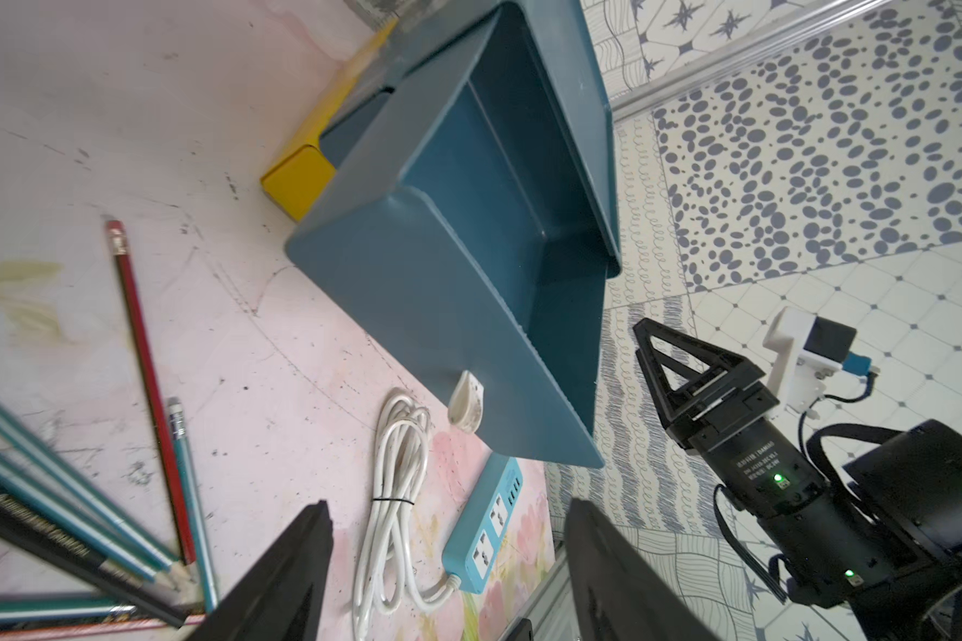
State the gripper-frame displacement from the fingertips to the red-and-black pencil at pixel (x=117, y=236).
left 192 mm, up 31 mm, forward 147 mm
